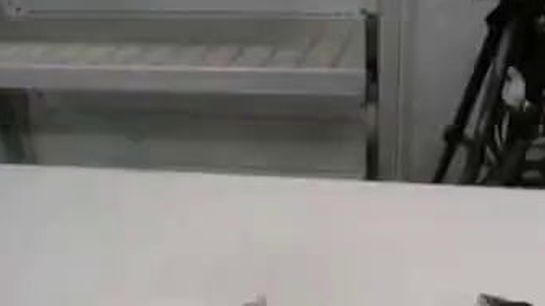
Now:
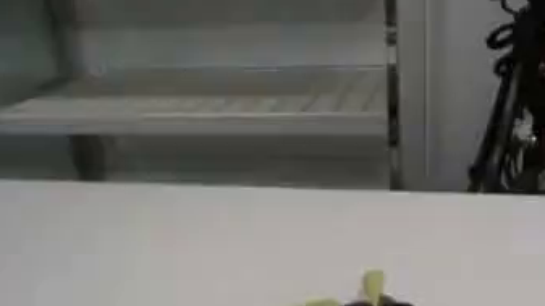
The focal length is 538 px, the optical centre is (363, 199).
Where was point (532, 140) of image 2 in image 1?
[525, 104]
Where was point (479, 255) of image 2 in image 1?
[524, 283]
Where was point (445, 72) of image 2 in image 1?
[420, 23]
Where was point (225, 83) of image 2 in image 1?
[171, 29]
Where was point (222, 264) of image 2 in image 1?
[165, 298]
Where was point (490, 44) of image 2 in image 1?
out of view
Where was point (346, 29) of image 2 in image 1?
out of view
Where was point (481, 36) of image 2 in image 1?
out of view
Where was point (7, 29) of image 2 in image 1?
out of view
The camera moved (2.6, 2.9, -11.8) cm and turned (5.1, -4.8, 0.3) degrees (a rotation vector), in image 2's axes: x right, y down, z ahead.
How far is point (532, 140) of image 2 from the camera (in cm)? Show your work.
Same point in image 1: (525, 104)
Lens distortion: small
Corrected for the turn = (525, 104) rotated by (-5.1, 4.8, -0.3) degrees = (573, 150)
Disparity in x = 573 - 532 = 41 px
Pixels from centre = 573 - 363 = 210 px
Depth = (focal length * move right - pixels from centre * move ahead) / disparity = (538 * 2.6 - 210 * (-11.8)) / 41 = (1398.8 - (-2478)) / 41 = 3876.8 / 41 = 94.6 cm
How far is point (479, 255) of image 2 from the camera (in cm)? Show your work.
Same point in image 1: (524, 283)
Lens distortion: small
Corrected for the turn = (524, 283) rotated by (-5.1, 4.8, -0.3) degrees = (579, 335)
Disparity in x = 579 - 479 = 100 px
Pixels from centre = 579 - 363 = 216 px
Depth = (focal length * move right - pixels from centre * move ahead) / disparity = (538 * 2.6 - 216 * (-11.8)) / 100 = (1398.8 - (-2548.8)) / 100 = 3947.6 / 100 = 39.5 cm
